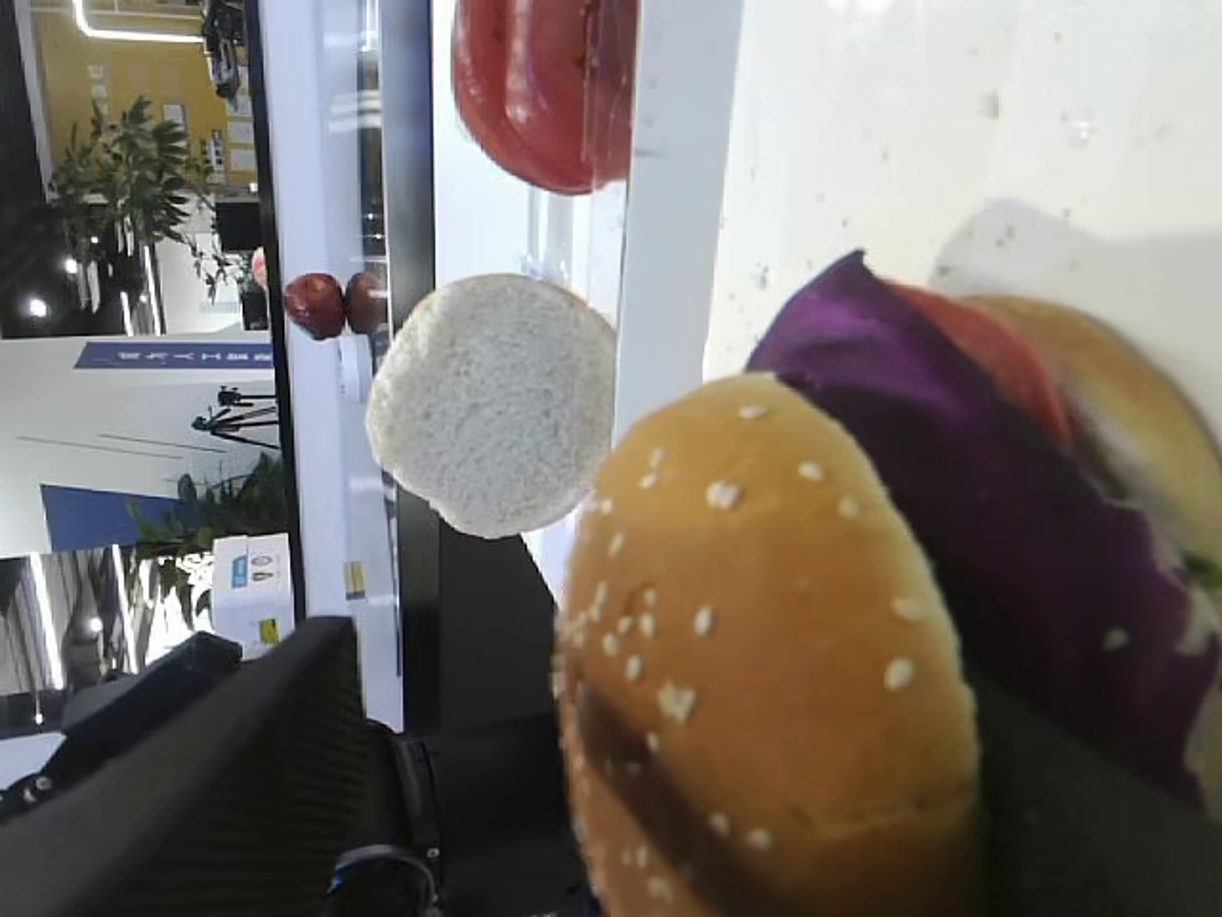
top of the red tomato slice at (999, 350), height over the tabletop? 0.025 meters
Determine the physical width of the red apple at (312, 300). 0.070 meters
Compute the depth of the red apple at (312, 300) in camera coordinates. 1.189 meters
